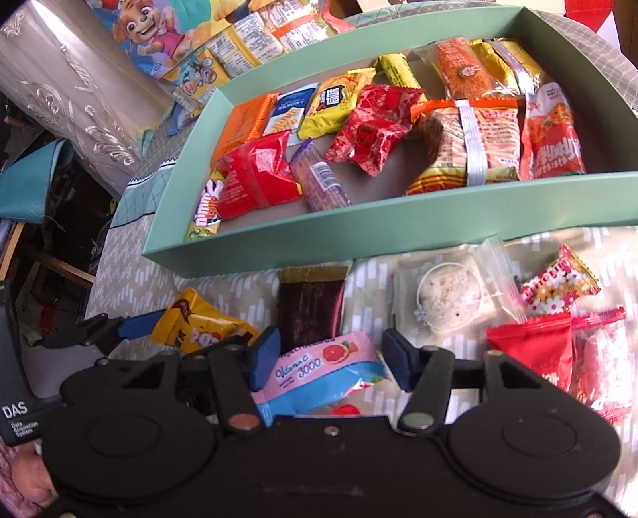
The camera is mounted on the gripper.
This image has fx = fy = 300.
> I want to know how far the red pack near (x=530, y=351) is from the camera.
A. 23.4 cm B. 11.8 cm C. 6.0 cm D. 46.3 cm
B. 11.8 cm
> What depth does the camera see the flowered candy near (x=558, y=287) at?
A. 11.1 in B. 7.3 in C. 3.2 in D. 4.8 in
D. 4.8 in
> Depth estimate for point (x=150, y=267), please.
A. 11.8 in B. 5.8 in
A. 11.8 in
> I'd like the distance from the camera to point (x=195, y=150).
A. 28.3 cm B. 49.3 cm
A. 28.3 cm
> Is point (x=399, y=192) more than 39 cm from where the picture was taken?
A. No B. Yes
A. No
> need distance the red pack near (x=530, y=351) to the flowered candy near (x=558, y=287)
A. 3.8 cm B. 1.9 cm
A. 3.8 cm
